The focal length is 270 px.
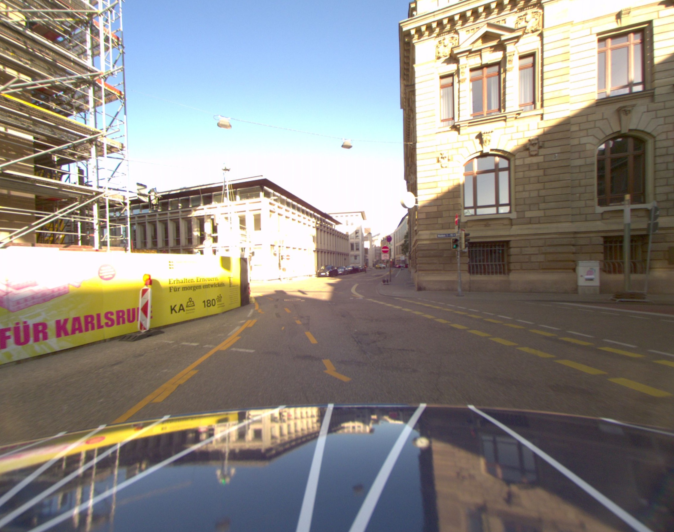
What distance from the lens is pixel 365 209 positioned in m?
71.0

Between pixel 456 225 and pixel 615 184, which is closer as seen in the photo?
pixel 456 225

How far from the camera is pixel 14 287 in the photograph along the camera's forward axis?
15.3 ft

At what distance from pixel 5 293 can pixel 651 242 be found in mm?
21621

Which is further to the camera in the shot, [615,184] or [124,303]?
[615,184]

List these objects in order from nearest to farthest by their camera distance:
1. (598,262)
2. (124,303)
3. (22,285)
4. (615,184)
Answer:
1. (22,285)
2. (124,303)
3. (598,262)
4. (615,184)

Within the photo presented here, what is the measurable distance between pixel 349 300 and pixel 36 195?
39.1 ft

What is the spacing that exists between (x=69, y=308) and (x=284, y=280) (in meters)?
24.3

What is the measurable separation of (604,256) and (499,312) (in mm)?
8772

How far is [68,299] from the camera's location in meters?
5.39

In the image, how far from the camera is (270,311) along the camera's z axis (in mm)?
10464

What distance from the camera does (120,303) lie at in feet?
20.8

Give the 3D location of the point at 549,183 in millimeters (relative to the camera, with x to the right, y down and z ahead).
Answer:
(10504, -4072, 13752)

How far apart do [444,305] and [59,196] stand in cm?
1428

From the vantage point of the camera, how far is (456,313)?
8.83 metres

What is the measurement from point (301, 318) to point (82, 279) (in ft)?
17.9

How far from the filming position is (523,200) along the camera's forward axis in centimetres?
1413

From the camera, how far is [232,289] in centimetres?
1013

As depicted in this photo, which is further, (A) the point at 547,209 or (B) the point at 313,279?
(B) the point at 313,279

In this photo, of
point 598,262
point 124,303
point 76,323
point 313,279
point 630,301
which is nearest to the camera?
point 76,323

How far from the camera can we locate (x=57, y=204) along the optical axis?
10.3 metres

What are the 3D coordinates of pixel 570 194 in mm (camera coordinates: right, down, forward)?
(11277, -3441, 13490)

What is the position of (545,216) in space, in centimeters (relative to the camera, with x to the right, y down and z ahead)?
(1035, -248, 1384)
